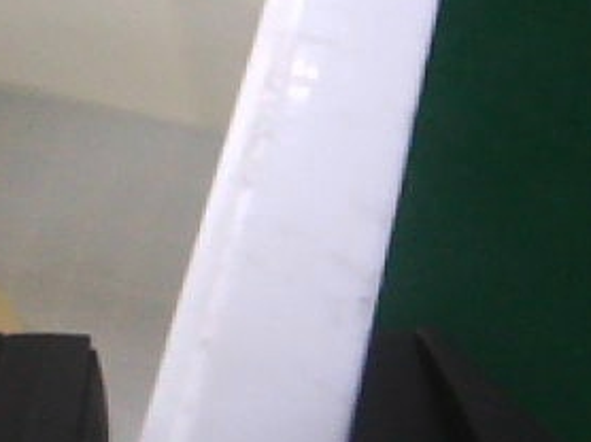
<question>For this image, determine the depth of the spot at pixel (43, 292).</question>
<answer>That's 32.1 centimetres.</answer>
<question>depth check: the spot at pixel (490, 15) beyond the spot at pixel (392, 358)? (Y/N)</question>
<answer>Y</answer>
<question>What's the distance between the spot at pixel (490, 15) and the spot at pixel (409, 283)?</question>
<answer>12.4 centimetres</answer>
